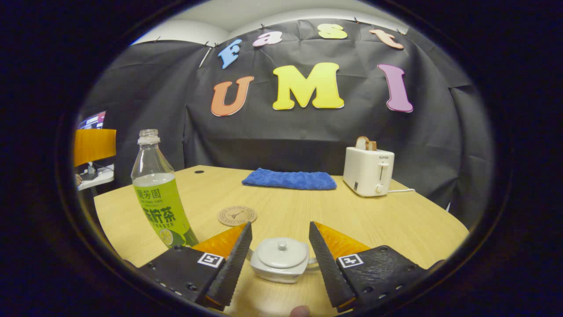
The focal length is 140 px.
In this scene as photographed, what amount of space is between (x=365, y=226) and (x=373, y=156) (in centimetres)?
23.0

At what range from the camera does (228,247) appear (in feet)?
0.277

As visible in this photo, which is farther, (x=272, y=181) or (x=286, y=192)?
(x=272, y=181)

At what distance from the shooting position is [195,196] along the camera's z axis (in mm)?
375

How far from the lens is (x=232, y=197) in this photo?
398 mm

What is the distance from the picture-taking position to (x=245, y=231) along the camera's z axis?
0.117 m

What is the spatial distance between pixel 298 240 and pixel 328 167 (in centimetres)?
48.9

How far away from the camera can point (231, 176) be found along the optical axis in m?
0.633

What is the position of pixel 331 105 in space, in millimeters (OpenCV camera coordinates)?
(228, -313, 589)

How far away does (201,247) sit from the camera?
0.249 ft

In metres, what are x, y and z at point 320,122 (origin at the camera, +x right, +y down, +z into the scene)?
(0.171, -0.215, 0.621)

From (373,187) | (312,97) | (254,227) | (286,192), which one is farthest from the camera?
(312,97)

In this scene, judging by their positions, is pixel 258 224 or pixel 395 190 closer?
pixel 258 224

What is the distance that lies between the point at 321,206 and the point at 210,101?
1.020 meters

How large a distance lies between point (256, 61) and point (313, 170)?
34.77 inches

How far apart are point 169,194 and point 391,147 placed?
0.758 metres

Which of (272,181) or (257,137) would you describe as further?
(257,137)

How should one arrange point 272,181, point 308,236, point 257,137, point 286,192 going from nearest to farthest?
point 308,236, point 286,192, point 272,181, point 257,137

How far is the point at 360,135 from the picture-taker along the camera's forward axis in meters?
0.560

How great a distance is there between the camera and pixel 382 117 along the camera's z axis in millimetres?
491

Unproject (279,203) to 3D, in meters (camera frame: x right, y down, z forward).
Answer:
(-0.011, 0.128, 0.374)

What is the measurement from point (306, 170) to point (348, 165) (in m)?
0.222

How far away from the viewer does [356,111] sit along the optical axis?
0.544 meters
